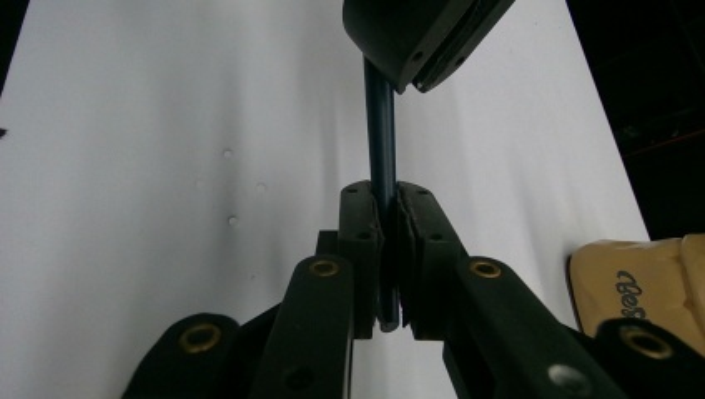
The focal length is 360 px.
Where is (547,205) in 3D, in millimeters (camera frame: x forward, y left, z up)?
(250, -136, -4)

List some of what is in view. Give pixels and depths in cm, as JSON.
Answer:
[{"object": "white tabletop", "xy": [167, 167], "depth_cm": 10.5}]

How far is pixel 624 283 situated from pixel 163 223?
23.4 cm

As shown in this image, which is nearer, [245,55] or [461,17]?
[461,17]

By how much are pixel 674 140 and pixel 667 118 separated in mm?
107

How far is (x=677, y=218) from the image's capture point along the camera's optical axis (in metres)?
1.352

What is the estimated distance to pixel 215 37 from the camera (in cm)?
12.7

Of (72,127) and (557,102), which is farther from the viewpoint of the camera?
(557,102)

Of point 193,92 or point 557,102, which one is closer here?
point 193,92

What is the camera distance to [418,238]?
7.6cm

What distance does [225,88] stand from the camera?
0.124 meters

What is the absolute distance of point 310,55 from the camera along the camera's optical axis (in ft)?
0.503

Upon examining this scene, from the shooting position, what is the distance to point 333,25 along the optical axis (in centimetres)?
16.9

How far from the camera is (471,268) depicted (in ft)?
0.226

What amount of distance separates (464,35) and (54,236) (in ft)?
0.349

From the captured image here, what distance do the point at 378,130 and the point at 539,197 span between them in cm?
20.5

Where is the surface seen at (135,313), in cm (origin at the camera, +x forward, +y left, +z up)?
(8.9, 5.4, -2.8)

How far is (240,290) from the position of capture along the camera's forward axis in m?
0.106
